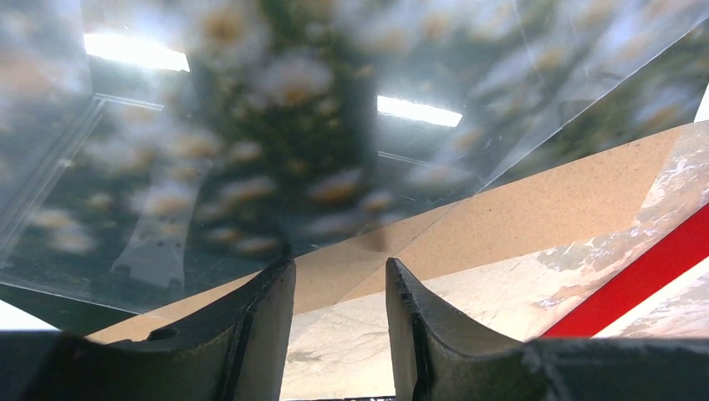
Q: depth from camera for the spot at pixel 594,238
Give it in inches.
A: About 7.4 in.
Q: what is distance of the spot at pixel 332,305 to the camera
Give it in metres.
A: About 0.185 m.
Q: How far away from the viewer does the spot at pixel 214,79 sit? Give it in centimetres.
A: About 9.4 cm.
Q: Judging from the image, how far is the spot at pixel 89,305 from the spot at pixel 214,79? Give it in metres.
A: About 0.117 m.
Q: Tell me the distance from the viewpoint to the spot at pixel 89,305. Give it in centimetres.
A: About 14.6 cm.
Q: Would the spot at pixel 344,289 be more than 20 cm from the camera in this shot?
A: No.
